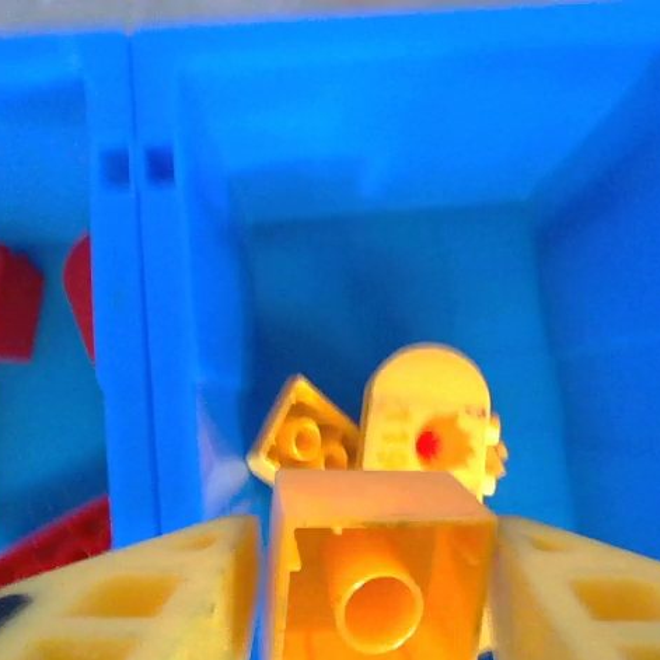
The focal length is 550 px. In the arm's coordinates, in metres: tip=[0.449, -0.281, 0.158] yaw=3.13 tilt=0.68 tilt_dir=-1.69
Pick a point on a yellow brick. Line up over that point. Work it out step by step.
Yellow brick: pixel (381, 575)
Going straight down, the gripper lands at: (370, 507)
Error right in the picture ~ 0.001 m
Error up in the picture ~ -0.007 m
Picture right, in the arm's axes = (cos(yaw), sin(yaw)) = (cos(3.13), sin(3.13)) = (-1.000, 0.012)
Picture up, in the arm's axes = (-sin(yaw), cos(yaw)) = (-0.012, -1.000)
Move = error right * picture right + error up * picture up = 0.001 * (-1.000, 0.012) + (-0.007) * (-0.012, -1.000) = (-0.001, 0.007) m
Goal = tip + move = (0.449, -0.281) + (-0.001, 0.007) = (0.448, -0.274) m
Length of the move = sqrt((-0.001)**2 + 0.007**2) = 0.007 m
Lined up before the move (within 0.02 m)? 0.007 < 0.02, so yes
